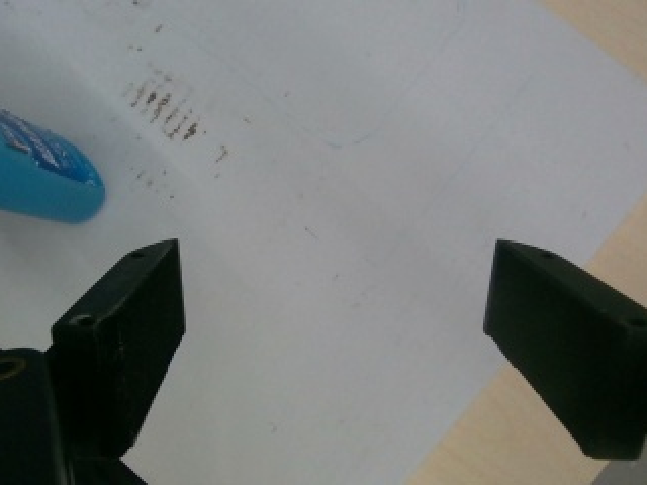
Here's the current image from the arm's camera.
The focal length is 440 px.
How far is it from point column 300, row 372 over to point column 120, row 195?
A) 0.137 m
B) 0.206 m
B) 0.206 m
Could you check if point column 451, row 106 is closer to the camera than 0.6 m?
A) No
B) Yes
B) Yes
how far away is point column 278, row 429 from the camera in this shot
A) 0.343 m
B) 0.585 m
A) 0.343 m
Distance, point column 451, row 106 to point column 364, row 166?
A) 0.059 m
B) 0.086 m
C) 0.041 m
B) 0.086 m
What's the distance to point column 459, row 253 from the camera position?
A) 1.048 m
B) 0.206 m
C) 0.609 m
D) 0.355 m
D) 0.355 m
